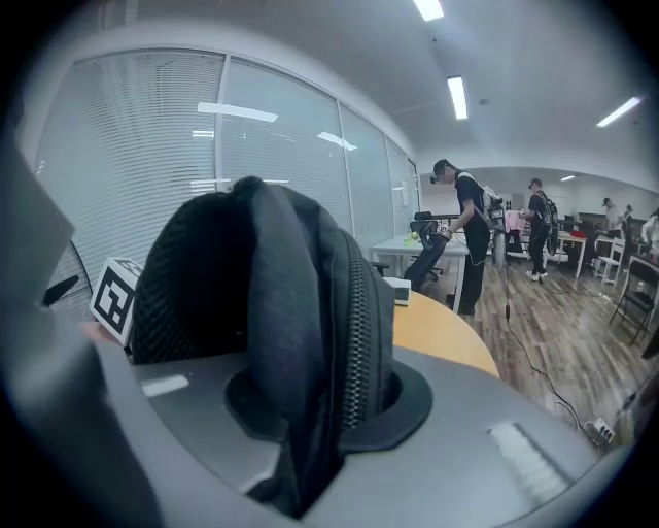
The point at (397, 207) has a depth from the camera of two hundred forty-five centimetres.
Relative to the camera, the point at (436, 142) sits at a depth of two hundred eighty-five centimetres.
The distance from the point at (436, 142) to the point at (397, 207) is two hundred fifty centimetres.
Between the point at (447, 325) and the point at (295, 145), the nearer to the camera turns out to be the point at (447, 325).
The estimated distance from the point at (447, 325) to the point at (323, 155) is one hundred forty-one centimetres.
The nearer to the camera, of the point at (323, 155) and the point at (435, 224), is the point at (435, 224).
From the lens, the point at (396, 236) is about two hundred forty-one centimetres away.
